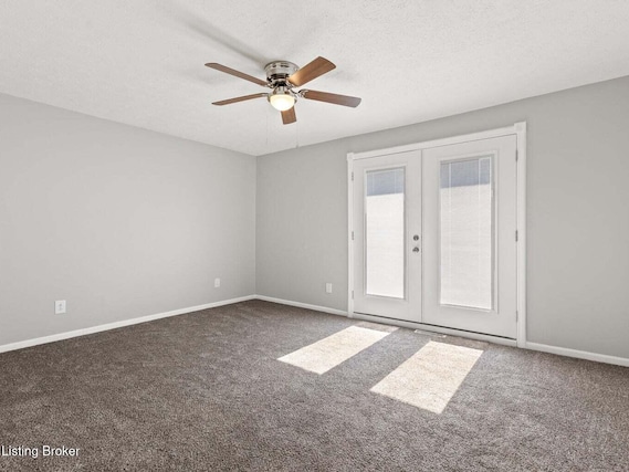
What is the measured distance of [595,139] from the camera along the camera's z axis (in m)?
2.92

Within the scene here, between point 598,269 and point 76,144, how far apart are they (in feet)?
16.7

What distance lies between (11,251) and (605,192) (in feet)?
17.3

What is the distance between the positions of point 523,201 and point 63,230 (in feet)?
14.9

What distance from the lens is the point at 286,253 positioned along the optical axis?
518 cm

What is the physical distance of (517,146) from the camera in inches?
130

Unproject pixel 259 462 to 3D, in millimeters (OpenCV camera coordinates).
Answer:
(-263, 1074, 1629)

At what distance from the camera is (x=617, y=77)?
284 centimetres

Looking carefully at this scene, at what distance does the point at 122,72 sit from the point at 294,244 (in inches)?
119

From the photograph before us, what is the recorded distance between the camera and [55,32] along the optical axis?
2.20 metres

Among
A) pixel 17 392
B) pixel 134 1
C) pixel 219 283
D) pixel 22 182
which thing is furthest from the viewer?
pixel 219 283

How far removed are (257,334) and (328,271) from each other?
144cm

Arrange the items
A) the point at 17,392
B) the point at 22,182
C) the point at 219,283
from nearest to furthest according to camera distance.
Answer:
1. the point at 17,392
2. the point at 22,182
3. the point at 219,283

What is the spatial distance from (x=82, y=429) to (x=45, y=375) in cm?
103

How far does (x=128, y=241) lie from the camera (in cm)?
406

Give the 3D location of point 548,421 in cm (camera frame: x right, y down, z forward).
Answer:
(136, 108, 201)

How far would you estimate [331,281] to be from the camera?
15.4ft

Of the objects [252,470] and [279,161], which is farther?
[279,161]

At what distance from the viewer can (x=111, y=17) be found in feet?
6.71

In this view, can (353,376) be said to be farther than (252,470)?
Yes

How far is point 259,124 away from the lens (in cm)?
402

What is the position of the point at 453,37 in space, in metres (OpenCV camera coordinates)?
(0.91, -1.30, 2.27)

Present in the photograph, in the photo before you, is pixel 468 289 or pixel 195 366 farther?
pixel 468 289
